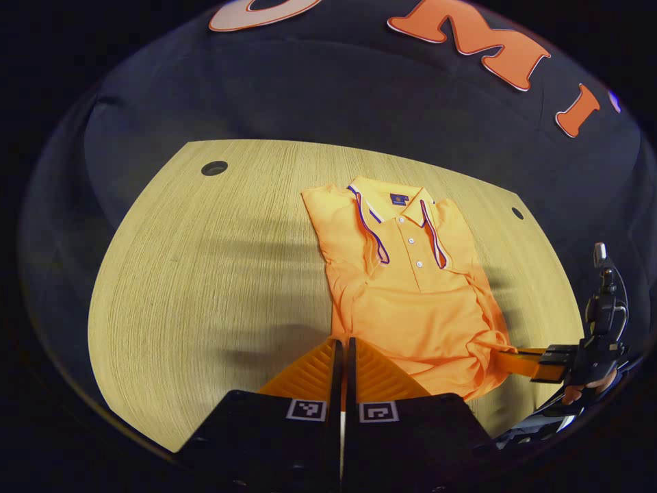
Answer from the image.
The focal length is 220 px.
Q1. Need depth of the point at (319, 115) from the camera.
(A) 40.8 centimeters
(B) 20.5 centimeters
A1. (A) 40.8 centimeters

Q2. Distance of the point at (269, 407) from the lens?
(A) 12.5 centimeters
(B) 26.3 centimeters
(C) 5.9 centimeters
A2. (C) 5.9 centimeters

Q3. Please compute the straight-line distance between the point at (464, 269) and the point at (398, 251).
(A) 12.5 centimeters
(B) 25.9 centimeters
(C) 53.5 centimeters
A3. (A) 12.5 centimeters

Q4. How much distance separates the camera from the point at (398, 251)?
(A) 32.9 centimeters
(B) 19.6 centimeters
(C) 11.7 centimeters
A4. (A) 32.9 centimeters

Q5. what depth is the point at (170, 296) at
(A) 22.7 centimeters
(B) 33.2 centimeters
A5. (A) 22.7 centimeters

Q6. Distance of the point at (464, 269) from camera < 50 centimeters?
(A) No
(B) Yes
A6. (B) Yes

